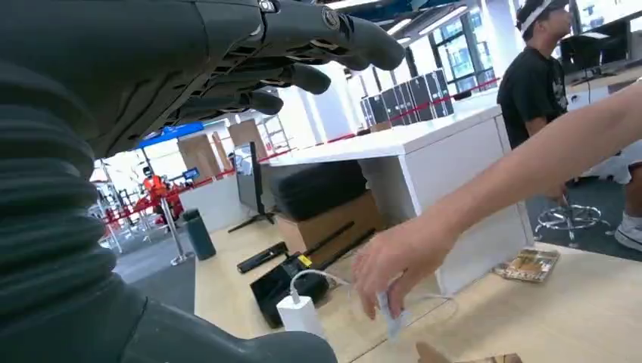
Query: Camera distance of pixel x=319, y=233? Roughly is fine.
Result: 28in.
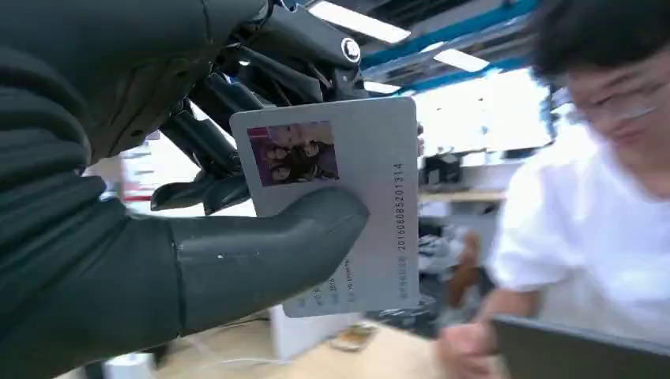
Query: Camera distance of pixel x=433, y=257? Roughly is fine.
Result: 73in.
